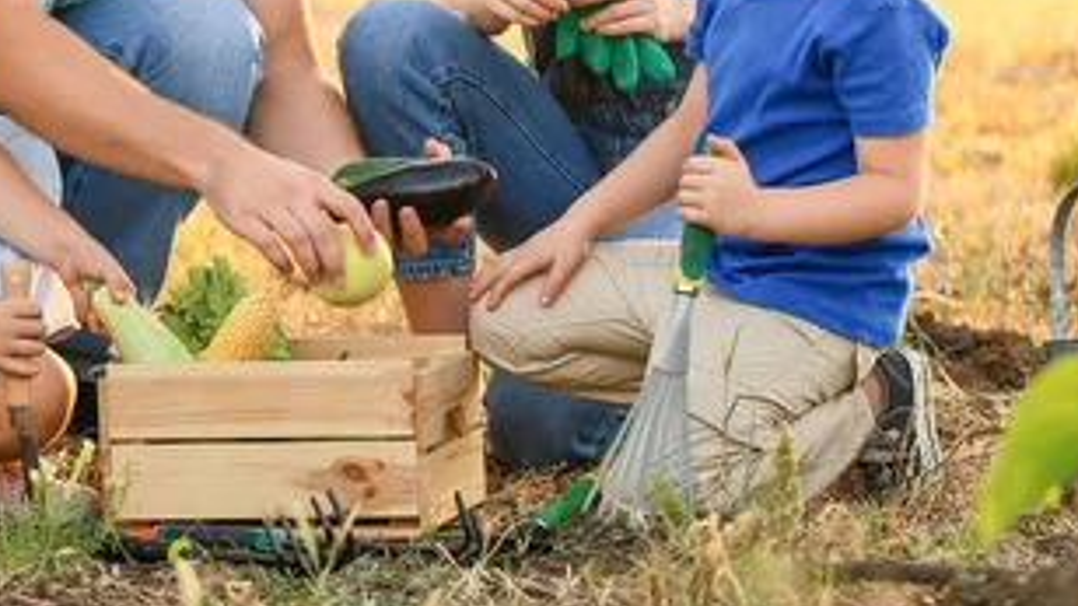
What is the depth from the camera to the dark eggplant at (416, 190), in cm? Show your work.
Edges: (333, 180), (495, 176)
Physical size parallel to the image plane ≈ 26.0 cm
Apparent size = √((495 − 333)² + (180 − 176)²) = 162 px
Focal length ≈ 2720 px
Distance from the camera = focal length × physical size / apparent size = 2720 × 26.0 / 162 = 436.5 cm
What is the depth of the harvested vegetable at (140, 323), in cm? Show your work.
Edges: (97, 288), (168, 364)
Physical size parallel to the image plane ≈ 16.1 cm
Apparent size = √((168 − 97)² + (364 − 288)²) = 104 px
Distance from the camera = focal length × physical size / apparent size = 2720 × 16.1 / 104 = 421.1 cm
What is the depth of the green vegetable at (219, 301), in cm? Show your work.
Edges: (190, 266), (276, 359)
Physical size parallel to the image plane ≈ 22.7 cm
Apparent size = √((276 − 190)² + (359 − 266)²) = 127 px
Distance from the camera = focal length × physical size / apparent size = 2720 × 22.7 / 127 = 486.2 cm
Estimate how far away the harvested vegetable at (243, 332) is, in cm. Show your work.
Edges: (264, 294), (216, 363)
Physical size parallel to the image plane ≈ 13.1 cm
Apparent size = √((264 − 216)² + (363 − 294)²) = 84 px
Distance from the camera = focal length × physical size / apparent size = 2720 × 13.1 / 84 = 424.2 cm
